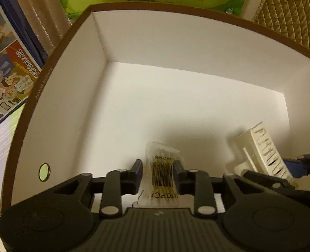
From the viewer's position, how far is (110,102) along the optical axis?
241 mm

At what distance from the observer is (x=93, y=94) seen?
0.772 feet

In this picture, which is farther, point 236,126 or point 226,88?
point 226,88

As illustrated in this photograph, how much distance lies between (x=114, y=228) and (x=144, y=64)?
0.839 ft

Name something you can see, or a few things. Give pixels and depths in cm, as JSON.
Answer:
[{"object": "white box", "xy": [78, 107], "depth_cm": 19.8}]

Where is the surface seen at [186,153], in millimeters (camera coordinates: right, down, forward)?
(42, 36, 213)

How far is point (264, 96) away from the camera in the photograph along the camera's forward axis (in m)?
0.246

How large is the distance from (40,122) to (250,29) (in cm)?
25.9

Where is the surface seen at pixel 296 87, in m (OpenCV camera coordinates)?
(0.251, -0.068, 0.207)

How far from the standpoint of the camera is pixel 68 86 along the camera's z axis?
0.544 feet

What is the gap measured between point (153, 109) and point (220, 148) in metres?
0.111

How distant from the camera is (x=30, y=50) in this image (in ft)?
0.585

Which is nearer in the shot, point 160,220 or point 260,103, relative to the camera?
point 160,220

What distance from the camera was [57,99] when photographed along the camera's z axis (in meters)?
0.149

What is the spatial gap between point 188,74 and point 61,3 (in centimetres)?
24.1

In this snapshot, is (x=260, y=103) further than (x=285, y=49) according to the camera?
Yes

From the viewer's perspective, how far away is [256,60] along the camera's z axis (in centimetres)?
20.1

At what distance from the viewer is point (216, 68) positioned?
24.2cm
